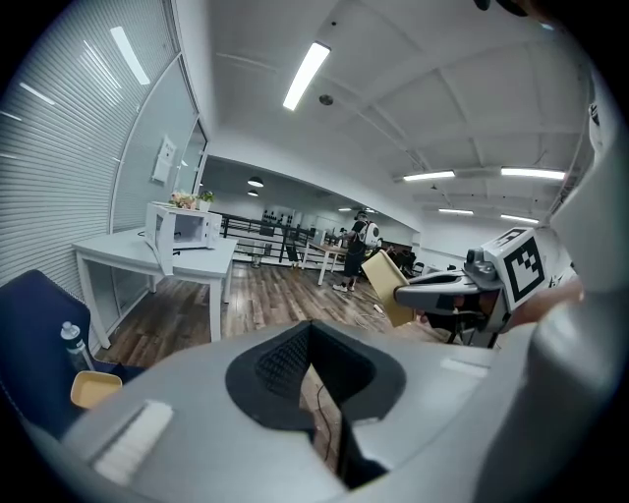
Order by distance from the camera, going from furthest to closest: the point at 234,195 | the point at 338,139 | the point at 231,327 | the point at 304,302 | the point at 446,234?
the point at 446,234 > the point at 234,195 > the point at 338,139 > the point at 304,302 > the point at 231,327

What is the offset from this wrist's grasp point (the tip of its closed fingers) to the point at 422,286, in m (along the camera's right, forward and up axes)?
(0.127, 0.044, 0.007)

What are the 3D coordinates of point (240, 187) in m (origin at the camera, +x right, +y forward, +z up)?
(-2.187, 4.120, 1.901)

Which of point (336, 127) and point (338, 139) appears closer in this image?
point (336, 127)

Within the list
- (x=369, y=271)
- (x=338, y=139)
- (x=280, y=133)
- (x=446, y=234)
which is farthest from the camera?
(x=446, y=234)

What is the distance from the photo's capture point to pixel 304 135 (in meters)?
3.033

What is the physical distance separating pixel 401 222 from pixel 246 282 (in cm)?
539.1

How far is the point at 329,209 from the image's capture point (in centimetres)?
519.6

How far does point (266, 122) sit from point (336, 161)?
1.948 meters

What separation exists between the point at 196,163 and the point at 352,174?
3.683m

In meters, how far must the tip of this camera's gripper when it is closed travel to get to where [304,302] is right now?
2.137

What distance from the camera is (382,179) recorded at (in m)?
4.259

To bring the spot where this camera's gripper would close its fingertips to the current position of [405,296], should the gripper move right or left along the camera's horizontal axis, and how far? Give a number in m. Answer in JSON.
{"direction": "right", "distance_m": 0.113}

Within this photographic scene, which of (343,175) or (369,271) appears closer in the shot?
(369,271)

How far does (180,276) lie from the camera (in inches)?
22.06

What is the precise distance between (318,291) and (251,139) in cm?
340.8

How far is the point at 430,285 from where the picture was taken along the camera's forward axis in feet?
0.485

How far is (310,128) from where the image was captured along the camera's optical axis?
3.035 metres

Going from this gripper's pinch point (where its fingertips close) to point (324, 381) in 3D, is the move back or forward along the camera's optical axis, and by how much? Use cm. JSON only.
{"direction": "back", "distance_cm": 2.8}

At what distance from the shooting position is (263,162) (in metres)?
2.841

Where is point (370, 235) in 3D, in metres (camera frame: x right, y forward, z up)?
(1.094, 2.652, 0.252)

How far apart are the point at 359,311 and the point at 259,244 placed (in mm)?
2871

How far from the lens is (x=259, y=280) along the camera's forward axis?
246.8 centimetres

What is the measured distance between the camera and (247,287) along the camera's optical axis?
2.109 meters

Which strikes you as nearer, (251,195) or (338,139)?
(338,139)

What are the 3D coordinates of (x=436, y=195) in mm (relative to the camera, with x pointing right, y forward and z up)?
(4458, 4177, 1880)

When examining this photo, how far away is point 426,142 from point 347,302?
3.896 meters
